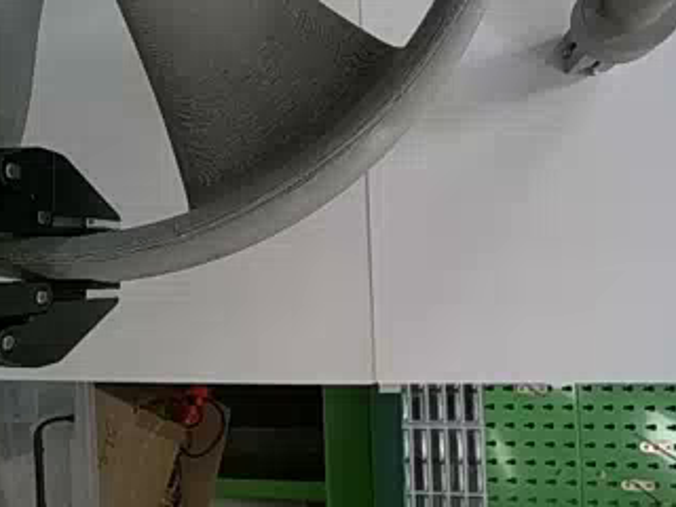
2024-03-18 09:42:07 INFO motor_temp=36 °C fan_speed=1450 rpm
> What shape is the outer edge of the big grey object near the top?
Its outer edge is curved, like part of a circle.
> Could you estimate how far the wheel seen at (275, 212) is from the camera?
12.7 cm
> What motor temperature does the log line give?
The log line gives a motor temperature of 36 °C.
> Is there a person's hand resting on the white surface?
No, there is no hand on the white surface.
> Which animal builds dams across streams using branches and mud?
The beaver
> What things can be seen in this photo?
There is a grey spoked wheel, black gripper fingers, a white tabletop, part of a grey rounded object, a cardboard box and green perforated panels.
